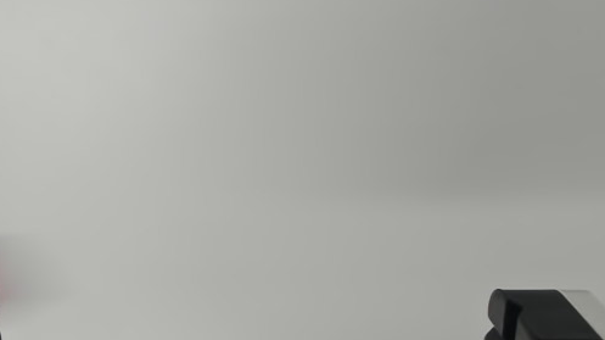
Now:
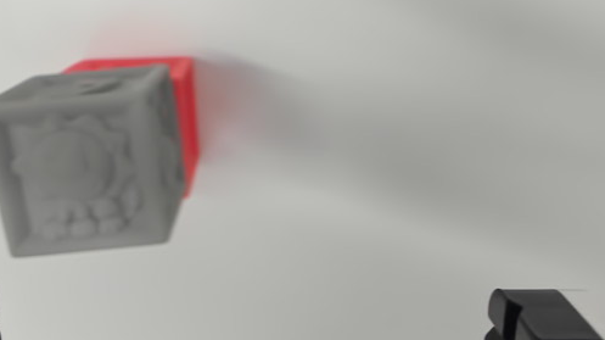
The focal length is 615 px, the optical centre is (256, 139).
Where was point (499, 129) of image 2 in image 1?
[161, 213]
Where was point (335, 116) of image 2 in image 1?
[55, 248]
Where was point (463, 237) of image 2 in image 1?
[181, 287]
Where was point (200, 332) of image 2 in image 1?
out of view
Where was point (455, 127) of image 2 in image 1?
[133, 223]
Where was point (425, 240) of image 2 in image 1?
[158, 299]
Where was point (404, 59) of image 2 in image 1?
[75, 197]
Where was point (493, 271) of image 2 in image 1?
[214, 300]
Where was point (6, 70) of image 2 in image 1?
out of view
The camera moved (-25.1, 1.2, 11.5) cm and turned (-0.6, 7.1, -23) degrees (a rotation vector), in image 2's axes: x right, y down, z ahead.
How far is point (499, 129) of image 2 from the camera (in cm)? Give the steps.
Same point in image 1: (161, 213)
Lens distortion: small
Corrected for the turn = (161, 213) rotated by (0.6, -7.1, 23) degrees = (62, 149)
Shift in x = 62 - 499 = -437 px
Pixels from centre = 62 - 256 = -194 px
Depth = (focal length * move right - pixels from centre * move ahead) / shift = (615 * (-25.1) - (-194) * 11.5) / (-437) = (-15436.5 - (-2231)) / (-437) = -13205.5 / (-437) = 30.2 cm
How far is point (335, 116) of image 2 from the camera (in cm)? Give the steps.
Same point in image 1: (55, 248)
Lens distortion: small
Corrected for the turn = (55, 248) rotated by (0.6, -7.1, 23) degrees = (-59, 140)
Shift in x = -59 - 335 = -394 px
Pixels from centre = -59 - 256 = -315 px
Depth = (focal length * move right - pixels from centre * move ahead) / shift = (615 * (-25.1) - (-315) * 11.5) / (-394) = (-15436.5 - (-3622.5)) / (-394) = -11814 / (-394) = 30.0 cm
